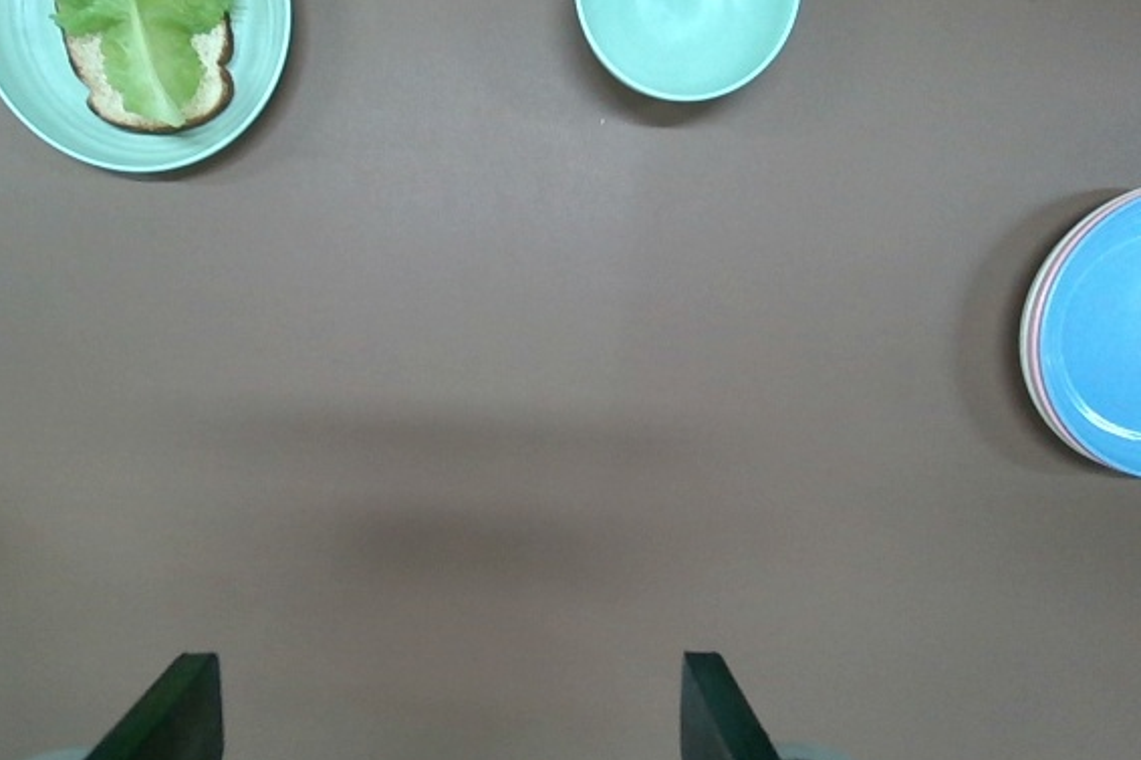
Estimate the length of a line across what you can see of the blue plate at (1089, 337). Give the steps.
True size ≈ 14.6 cm
Edges: (1089, 232), (1089, 450)
Apparent size = 450 - 232 = 218 px
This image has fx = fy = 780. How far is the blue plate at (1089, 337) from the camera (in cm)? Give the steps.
Depth = focal length * true size / apparent size = 780 * 14.6 / 218 = 52.2 cm
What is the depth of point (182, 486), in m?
0.55
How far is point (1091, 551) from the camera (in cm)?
56.7
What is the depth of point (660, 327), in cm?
53.9
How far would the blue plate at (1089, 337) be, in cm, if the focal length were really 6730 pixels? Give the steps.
Depth = focal length * true size / apparent size = 6730 * 14.6 / 218 = 450.7 cm
